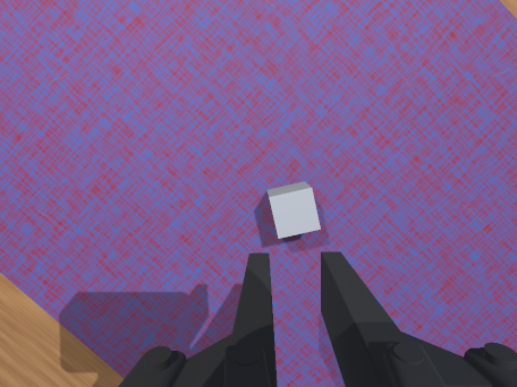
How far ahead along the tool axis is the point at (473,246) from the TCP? 10.1 centimetres
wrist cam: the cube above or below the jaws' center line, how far up 0.6 centimetres
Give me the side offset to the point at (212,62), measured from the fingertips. left 4.1 centimetres
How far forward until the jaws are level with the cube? 7.3 centimetres
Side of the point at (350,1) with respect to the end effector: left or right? right
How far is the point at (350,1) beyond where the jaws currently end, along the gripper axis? 10.2 centimetres
